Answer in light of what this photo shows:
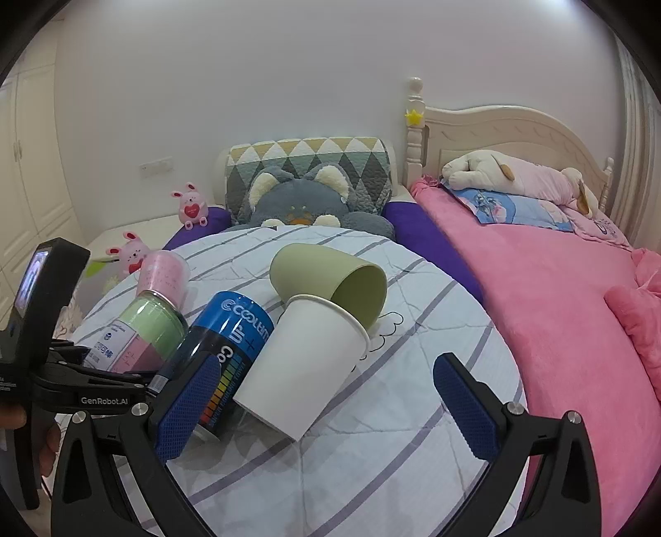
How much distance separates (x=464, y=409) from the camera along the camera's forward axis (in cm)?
7.6

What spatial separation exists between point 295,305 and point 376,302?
9.1 cm

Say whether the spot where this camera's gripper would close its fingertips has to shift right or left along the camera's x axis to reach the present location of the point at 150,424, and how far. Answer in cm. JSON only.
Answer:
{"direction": "left", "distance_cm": 5.5}

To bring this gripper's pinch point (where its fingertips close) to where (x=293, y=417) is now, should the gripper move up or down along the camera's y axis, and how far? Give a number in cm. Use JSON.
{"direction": "down", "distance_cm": 4.7}

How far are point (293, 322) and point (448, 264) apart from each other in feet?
1.712

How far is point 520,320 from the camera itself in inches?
16.70

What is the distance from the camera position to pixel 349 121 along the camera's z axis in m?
0.948

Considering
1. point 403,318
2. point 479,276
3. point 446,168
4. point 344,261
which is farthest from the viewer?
point 446,168

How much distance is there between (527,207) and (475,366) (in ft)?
3.260

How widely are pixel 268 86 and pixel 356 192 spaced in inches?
24.78

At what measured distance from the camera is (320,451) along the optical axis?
15.0 cm

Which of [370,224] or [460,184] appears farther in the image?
[460,184]

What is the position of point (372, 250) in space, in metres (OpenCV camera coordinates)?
(0.067, -0.046, 0.356)

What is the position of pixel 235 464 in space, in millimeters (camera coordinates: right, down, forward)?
(-64, 129, 139)

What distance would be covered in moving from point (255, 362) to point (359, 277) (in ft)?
0.377

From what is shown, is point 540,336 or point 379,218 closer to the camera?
point 540,336

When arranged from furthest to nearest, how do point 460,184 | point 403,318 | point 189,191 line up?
1. point 460,184
2. point 189,191
3. point 403,318

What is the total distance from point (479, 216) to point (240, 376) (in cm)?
89.0

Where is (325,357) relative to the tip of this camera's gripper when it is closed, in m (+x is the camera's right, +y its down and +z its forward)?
(-0.001, 0.012, 0.033)

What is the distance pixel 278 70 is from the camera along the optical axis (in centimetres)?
79.2

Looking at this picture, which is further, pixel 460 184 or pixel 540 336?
pixel 460 184

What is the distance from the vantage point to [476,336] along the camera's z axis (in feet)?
0.723

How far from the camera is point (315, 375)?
0.156 metres

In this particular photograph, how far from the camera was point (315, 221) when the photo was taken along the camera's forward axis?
81.7 centimetres

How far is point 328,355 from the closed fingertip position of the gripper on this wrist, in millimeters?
36

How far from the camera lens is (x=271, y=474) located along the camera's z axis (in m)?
0.135

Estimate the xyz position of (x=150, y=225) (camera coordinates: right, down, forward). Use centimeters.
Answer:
(-98.3, -32.7, 116.9)
